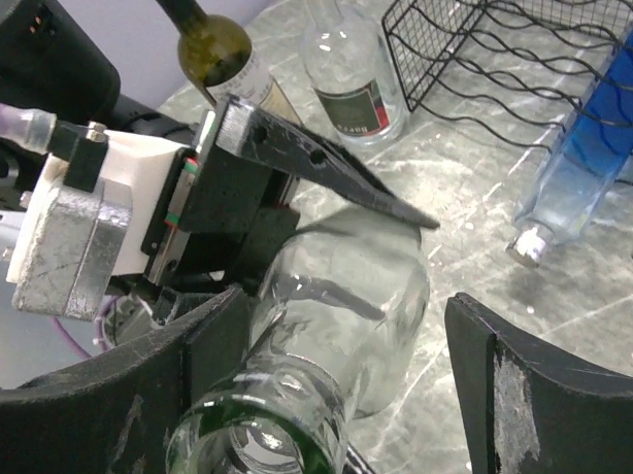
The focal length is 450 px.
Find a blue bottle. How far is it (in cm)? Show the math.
Position in the image: (576, 174)
Endpoints: (570, 116), (630, 152)
Size in the image = sqrt((630 - 570)^2 + (152 - 116)^2) = 70 px
Physical size: about 6.6 cm
Distance from the camera = focal length * physical size / size in the image = 450 * 6.6 / 70 = 42.4 cm
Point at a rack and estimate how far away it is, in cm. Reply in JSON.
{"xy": [479, 51], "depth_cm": 58.7}
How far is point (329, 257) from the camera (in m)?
0.175
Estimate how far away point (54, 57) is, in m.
0.184
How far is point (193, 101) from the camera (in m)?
0.697
